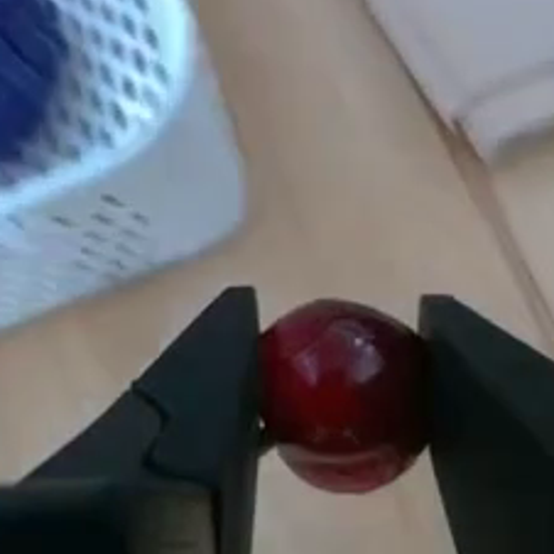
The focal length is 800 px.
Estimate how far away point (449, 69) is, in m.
0.209
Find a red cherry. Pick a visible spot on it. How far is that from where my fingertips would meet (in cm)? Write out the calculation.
Where the fingertips would meet: at (357, 337), depth ≈ 11.0 cm
Red cherry: at (344, 361), depth ≈ 8.7 cm
Forward = object depth − fingertip depth = 8.7 − 11.0 = -2.3 cm
Right of the fingertips ≈ -0.3 cm
Down from the fingertips ≈ -0.1 cm
Distance = √(forward² + right² + down²) = √((-2.3)² + (-0.3)² + (-0.1)²) = 2.3 cm
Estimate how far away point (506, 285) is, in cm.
19.7
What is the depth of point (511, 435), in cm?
7.3
